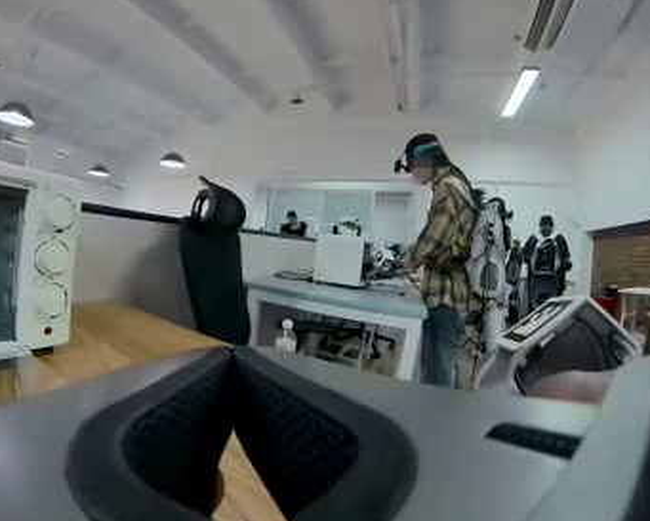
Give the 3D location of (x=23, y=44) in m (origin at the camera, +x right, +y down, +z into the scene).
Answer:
(-3.742, -2.793, 1.699)

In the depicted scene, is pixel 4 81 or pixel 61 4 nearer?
pixel 61 4

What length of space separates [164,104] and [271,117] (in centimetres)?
210.1

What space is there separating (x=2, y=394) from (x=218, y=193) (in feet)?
2.41

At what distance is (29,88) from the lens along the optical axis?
2.42 meters

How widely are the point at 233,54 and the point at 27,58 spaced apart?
313.8 centimetres

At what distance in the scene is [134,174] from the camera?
5267 millimetres

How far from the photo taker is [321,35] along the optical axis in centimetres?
303.8

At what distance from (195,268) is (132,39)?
4.05 meters

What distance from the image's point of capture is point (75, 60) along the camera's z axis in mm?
2394

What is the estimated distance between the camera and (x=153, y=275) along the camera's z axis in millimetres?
760

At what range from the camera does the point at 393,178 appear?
5.06 metres

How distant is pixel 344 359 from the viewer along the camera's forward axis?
7.900 feet

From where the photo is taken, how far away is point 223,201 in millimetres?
845

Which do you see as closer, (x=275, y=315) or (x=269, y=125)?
(x=275, y=315)

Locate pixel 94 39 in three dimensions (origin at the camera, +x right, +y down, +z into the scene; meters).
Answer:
(-2.913, -2.984, 2.295)

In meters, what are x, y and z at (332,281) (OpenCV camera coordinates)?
(0.041, 0.109, 1.542)

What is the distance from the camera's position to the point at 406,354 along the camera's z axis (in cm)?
113.1

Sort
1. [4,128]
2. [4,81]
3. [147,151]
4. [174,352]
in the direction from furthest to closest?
[147,151] → [4,128] → [4,81] → [174,352]

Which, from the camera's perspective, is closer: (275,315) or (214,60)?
(275,315)

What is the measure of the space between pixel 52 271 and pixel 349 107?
545.7 cm

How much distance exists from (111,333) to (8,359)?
209 millimetres

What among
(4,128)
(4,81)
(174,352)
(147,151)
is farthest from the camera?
(147,151)
